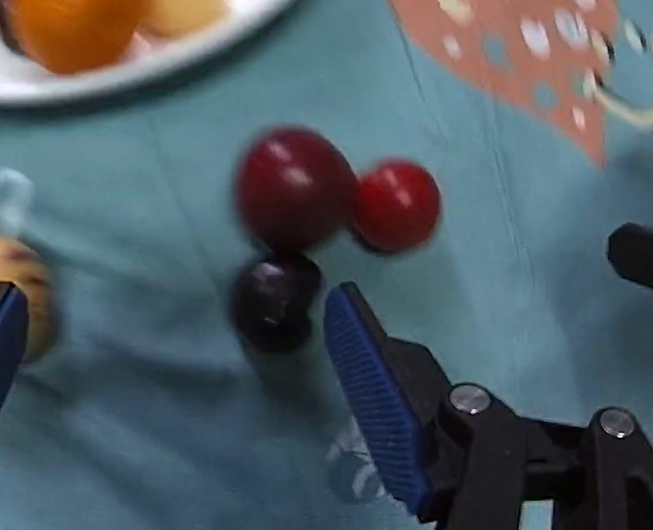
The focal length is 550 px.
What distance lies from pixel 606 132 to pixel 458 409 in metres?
0.196

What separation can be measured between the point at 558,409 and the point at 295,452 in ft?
0.329

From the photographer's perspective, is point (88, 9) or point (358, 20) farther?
point (358, 20)

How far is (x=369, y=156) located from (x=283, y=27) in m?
0.064

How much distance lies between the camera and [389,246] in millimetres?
181

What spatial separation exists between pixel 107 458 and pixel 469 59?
0.206m

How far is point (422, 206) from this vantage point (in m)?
0.175

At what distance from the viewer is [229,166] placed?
186mm

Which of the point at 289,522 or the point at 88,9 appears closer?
the point at 88,9

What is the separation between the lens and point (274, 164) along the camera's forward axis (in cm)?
15.8

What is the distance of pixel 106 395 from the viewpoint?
16.2 cm

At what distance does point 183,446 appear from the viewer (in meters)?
0.164

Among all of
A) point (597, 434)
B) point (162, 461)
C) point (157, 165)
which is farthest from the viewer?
point (157, 165)

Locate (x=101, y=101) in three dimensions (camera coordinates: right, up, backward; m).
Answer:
(-0.082, 0.060, -0.182)

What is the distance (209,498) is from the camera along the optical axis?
0.530ft

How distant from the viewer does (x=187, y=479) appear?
0.530ft

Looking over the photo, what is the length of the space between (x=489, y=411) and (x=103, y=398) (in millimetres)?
124

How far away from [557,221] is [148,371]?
16.4 centimetres

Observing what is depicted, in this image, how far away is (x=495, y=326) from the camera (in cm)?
19.5

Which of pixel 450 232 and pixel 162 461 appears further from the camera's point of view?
pixel 450 232

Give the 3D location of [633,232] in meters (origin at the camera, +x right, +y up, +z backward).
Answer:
(0.089, 0.004, -0.140)

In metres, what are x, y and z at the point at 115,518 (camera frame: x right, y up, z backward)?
(-0.060, -0.085, -0.154)

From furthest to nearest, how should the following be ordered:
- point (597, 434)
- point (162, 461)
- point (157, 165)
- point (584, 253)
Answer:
point (584, 253) > point (157, 165) > point (162, 461) > point (597, 434)
